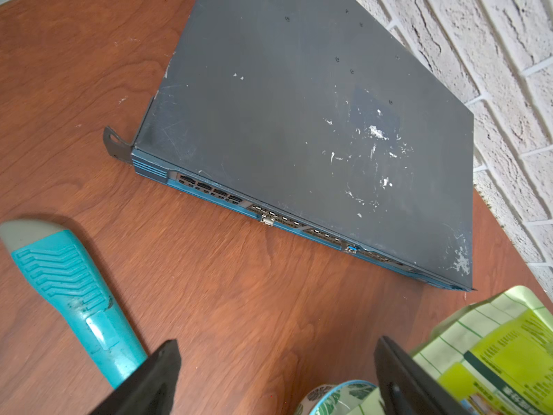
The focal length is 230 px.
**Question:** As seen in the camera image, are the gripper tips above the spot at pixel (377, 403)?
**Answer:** yes

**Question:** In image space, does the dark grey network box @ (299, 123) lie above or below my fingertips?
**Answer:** above

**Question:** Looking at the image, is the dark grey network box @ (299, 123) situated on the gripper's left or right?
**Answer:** right

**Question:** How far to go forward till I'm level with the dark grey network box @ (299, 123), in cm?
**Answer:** about 18.1cm

